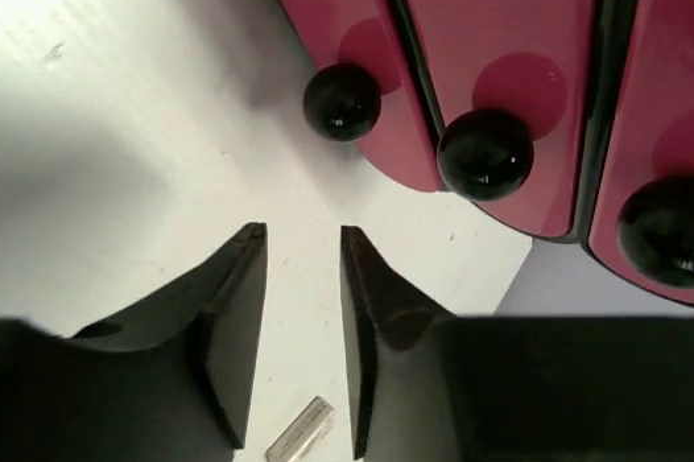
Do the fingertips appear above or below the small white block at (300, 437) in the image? Above.
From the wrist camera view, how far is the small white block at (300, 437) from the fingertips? 11 in.
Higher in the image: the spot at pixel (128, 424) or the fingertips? The fingertips.
